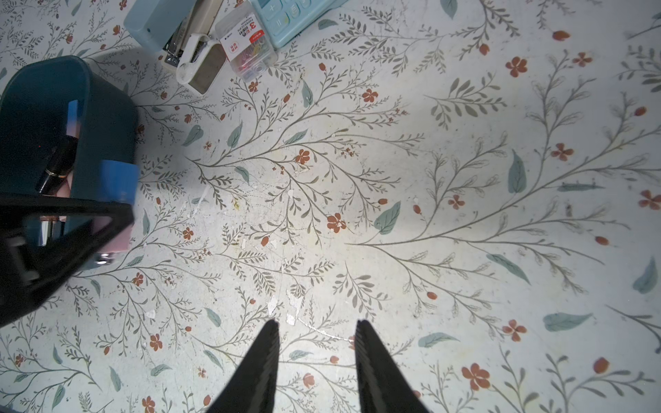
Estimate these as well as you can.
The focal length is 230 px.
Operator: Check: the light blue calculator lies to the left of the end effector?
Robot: yes
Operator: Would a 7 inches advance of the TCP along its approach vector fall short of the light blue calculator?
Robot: yes
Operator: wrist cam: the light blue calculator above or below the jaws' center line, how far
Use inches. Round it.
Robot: up by 6 inches
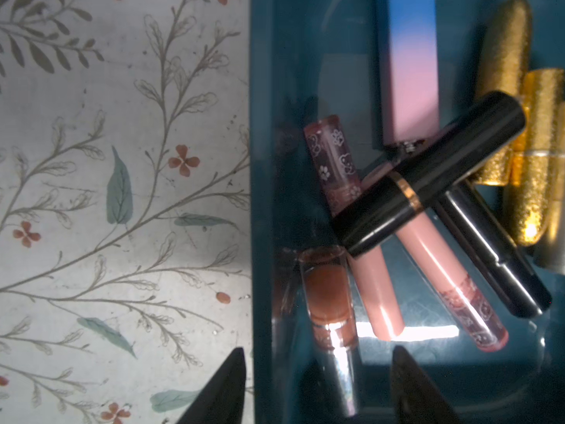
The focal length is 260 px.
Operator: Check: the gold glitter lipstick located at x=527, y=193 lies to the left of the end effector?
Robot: no
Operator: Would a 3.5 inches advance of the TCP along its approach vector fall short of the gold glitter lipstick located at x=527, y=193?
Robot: no
